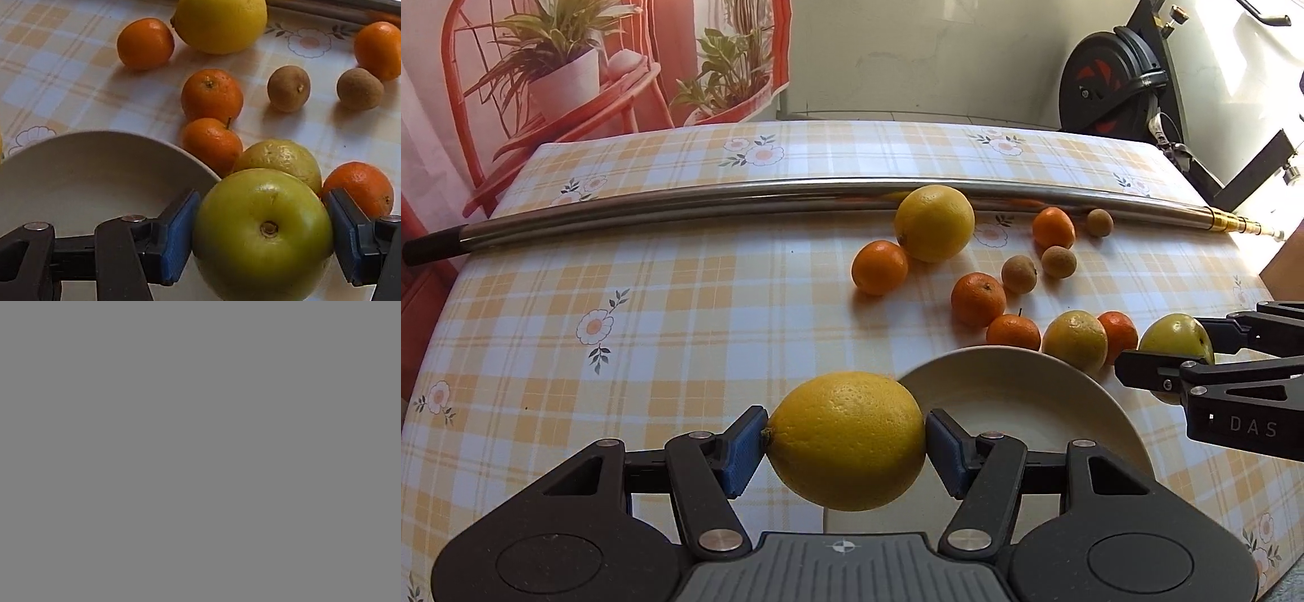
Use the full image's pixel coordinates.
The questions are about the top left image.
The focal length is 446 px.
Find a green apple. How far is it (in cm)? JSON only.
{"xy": [262, 243], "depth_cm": 11.1}
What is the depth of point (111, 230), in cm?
9.0
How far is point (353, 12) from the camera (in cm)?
31.7
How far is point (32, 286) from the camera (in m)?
0.063
